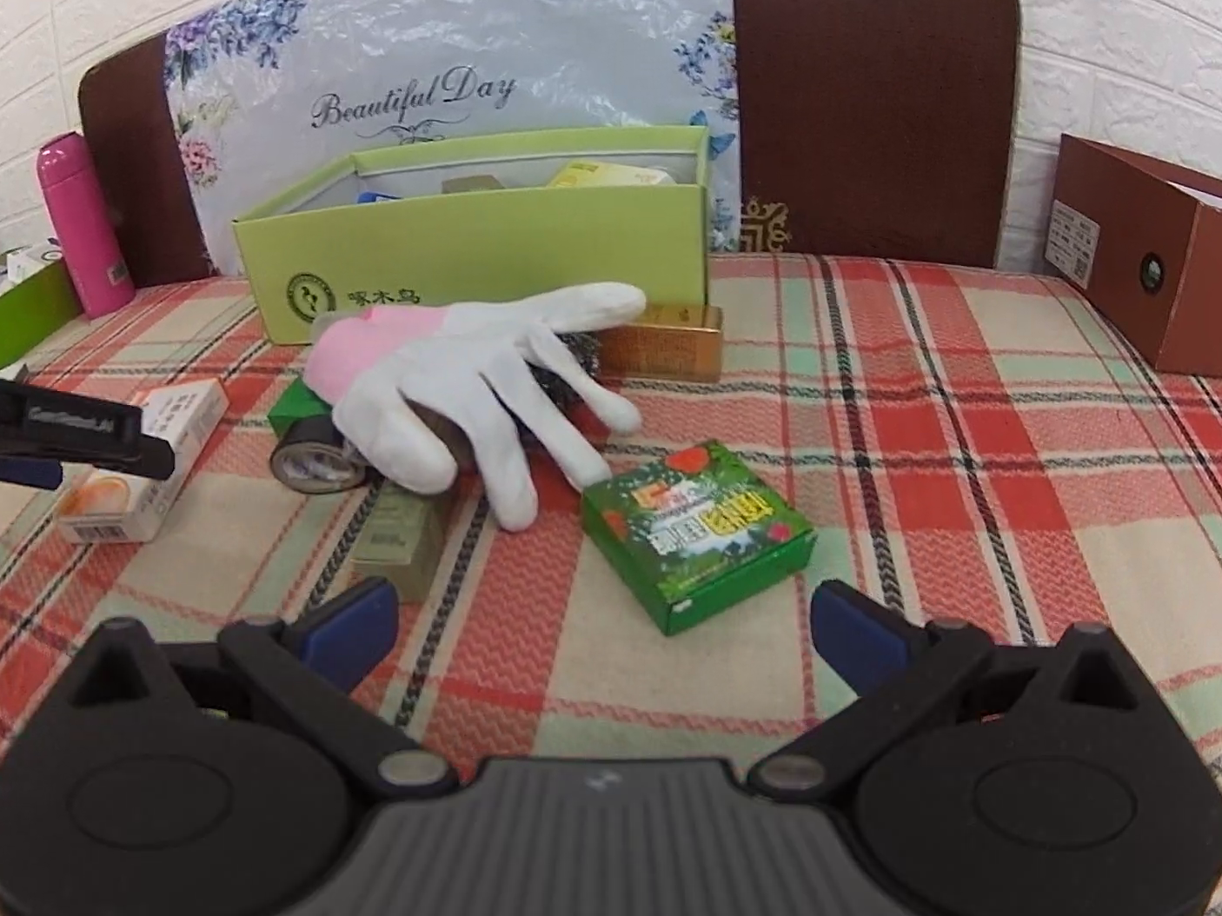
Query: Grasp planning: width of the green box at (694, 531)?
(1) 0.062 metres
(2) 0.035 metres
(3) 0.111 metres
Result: 1
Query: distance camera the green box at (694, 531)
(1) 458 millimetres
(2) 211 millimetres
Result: 2
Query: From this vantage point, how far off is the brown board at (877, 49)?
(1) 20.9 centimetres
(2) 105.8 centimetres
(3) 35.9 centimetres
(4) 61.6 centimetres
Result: 3
